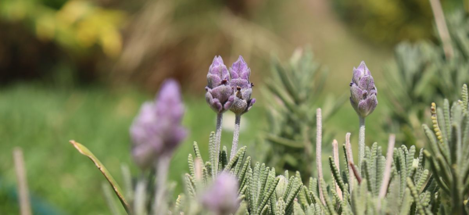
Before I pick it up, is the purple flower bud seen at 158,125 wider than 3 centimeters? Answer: no
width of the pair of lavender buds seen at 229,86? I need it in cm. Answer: Something like 2.0 centimeters.
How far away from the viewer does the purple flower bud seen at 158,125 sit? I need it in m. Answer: 0.225 meters from the camera.
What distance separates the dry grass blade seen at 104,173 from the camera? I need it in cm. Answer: The dry grass blade seen at 104,173 sits about 30.1 centimeters away.
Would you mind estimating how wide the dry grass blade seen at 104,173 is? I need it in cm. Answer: It's about 0.3 centimeters across.
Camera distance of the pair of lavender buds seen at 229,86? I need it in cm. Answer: It's 28.6 centimeters away.
